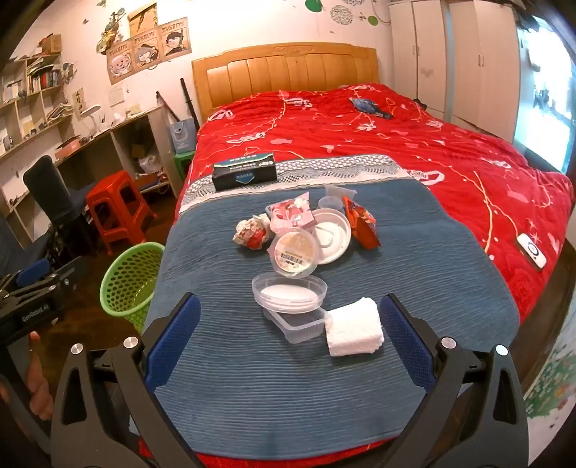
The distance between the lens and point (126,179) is 116.4 cm.
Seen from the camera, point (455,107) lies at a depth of 134.0 cm.
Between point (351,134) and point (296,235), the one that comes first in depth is point (296,235).
